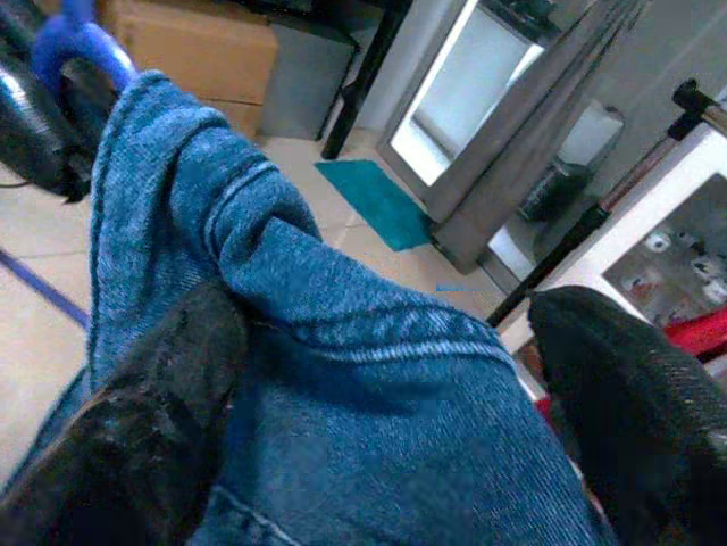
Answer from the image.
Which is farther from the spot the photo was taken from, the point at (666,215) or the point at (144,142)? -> It's the point at (666,215).
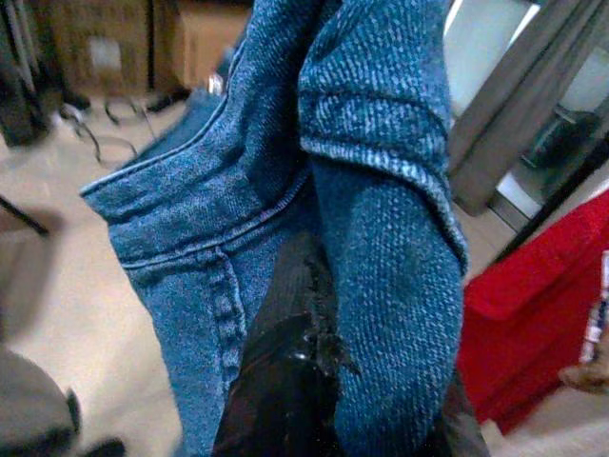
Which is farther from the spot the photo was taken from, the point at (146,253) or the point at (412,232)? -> It's the point at (146,253).
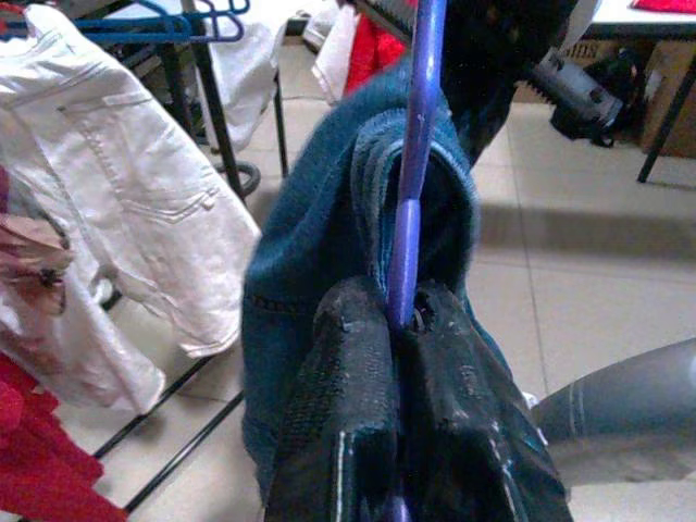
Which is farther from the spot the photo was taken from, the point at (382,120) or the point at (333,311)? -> It's the point at (382,120).
